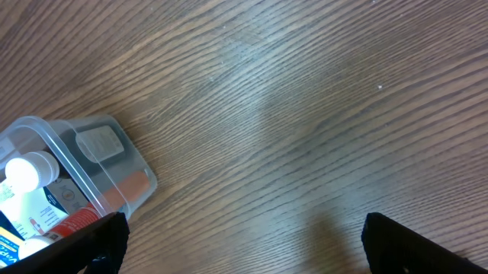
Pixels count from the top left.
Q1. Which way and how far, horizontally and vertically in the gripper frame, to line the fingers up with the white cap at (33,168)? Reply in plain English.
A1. Move 16.5 cm to the left and 3.3 cm down.

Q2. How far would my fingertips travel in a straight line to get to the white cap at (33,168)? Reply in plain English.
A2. The white cap at (33,168) is 19.2 cm away.

